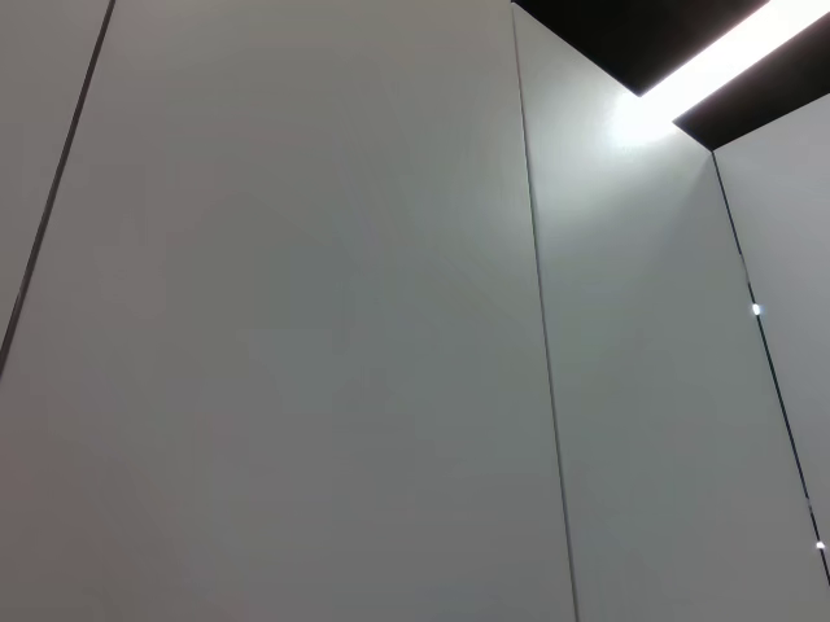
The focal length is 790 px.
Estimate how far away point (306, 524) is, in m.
0.430
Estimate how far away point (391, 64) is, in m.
0.685
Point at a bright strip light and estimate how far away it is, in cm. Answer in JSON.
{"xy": [780, 20], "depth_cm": 233.7}
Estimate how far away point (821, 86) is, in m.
2.923
